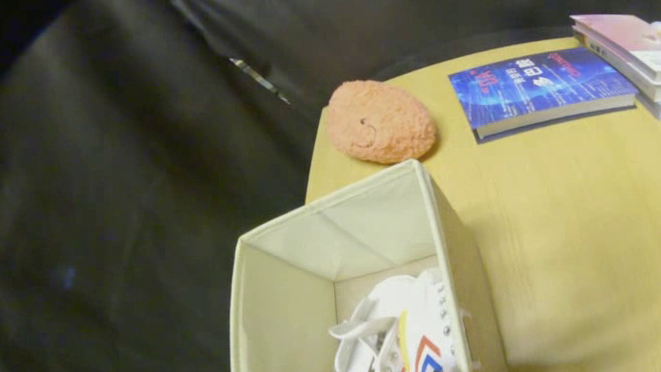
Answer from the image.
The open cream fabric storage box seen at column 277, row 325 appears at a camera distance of 28cm.
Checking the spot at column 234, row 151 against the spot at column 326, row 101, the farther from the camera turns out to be the spot at column 326, row 101.
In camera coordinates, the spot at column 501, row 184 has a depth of 35cm.
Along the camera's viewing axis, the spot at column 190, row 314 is 43cm out.
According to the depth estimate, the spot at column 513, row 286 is 26cm from the camera.
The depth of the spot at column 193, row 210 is 51cm.
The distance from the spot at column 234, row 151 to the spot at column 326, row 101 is 29cm.
